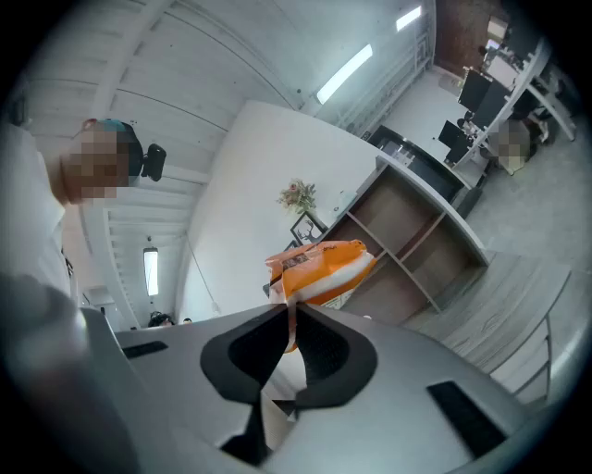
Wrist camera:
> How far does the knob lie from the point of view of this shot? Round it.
This image doesn't seem to have a knob in it.
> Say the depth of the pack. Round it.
11 cm or so.
